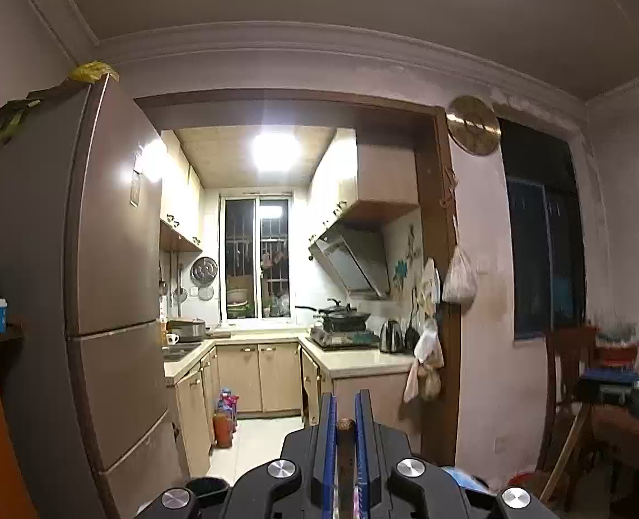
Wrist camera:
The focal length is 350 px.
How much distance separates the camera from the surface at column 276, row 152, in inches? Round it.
110

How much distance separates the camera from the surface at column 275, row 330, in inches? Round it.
134

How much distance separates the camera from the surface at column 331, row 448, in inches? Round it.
3

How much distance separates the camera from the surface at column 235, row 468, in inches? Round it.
79

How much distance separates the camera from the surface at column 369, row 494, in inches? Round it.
3

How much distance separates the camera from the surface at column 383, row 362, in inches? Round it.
72

